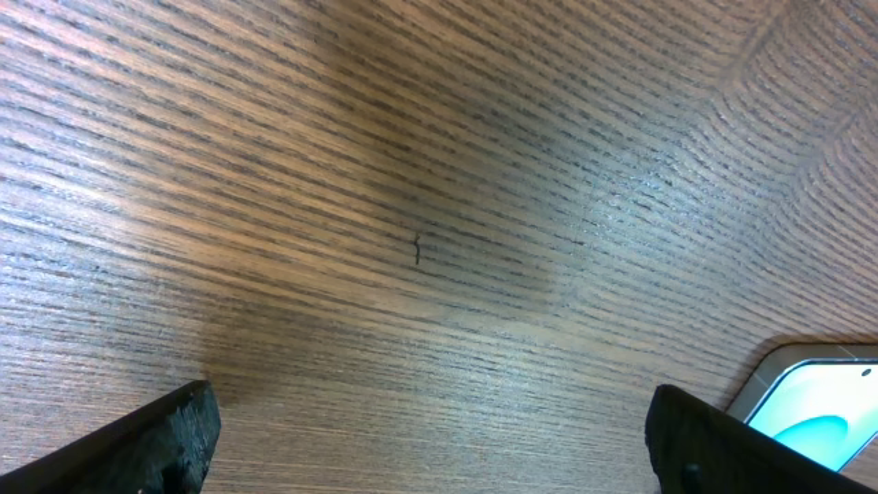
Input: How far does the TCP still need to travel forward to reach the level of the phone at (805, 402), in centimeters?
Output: 3.7
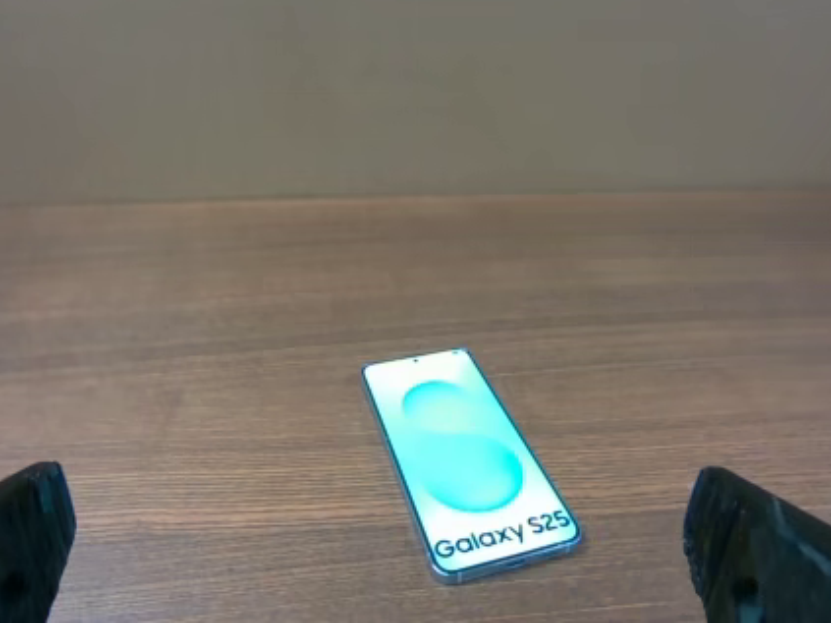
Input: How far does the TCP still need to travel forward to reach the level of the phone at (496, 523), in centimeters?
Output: 13.6
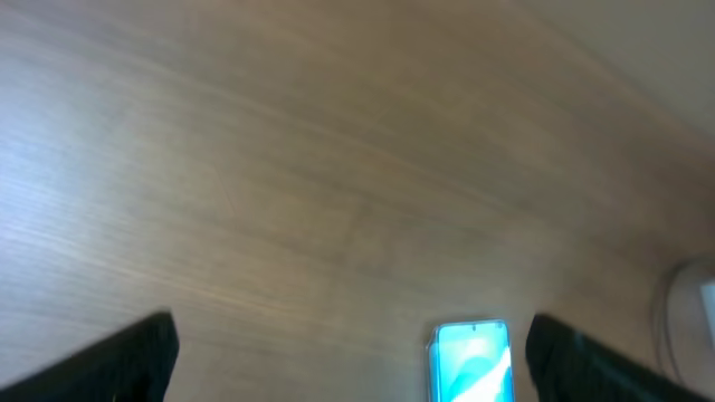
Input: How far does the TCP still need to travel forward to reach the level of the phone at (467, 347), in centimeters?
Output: 12.8
